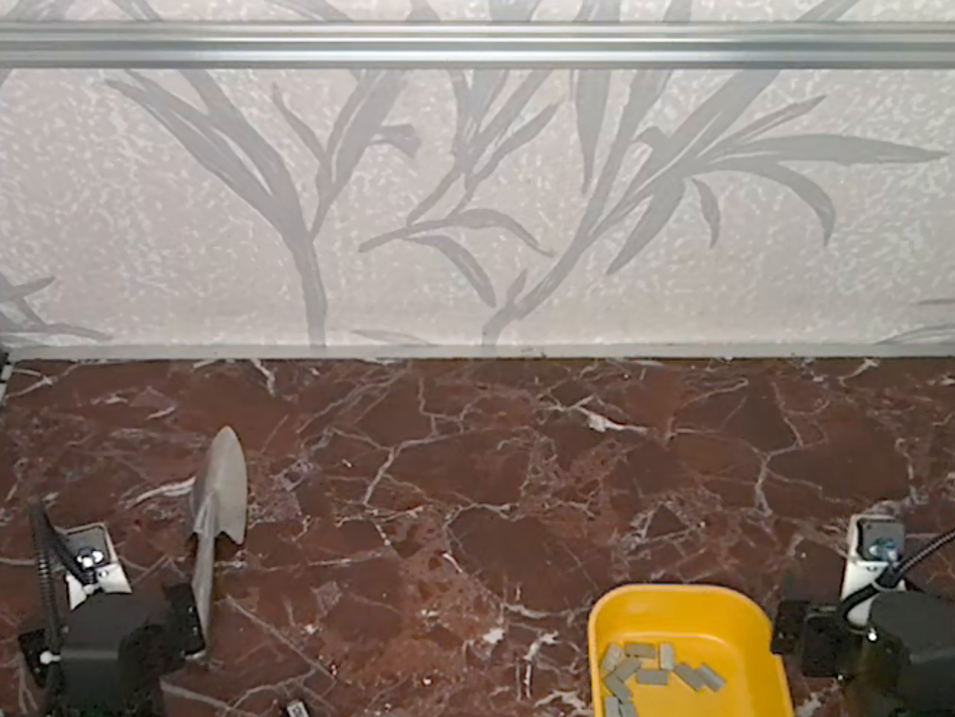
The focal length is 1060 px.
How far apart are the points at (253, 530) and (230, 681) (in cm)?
16.6
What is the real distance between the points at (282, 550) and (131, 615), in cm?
32.2
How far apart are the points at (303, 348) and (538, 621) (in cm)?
46.1
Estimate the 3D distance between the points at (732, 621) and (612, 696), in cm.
12.7
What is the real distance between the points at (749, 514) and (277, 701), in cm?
51.3
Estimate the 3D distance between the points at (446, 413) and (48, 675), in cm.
50.5
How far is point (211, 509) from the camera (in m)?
1.070
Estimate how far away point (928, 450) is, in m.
1.158
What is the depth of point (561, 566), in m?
1.055
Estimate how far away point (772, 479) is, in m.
1.126
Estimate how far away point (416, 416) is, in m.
1.184
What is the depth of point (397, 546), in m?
1.073
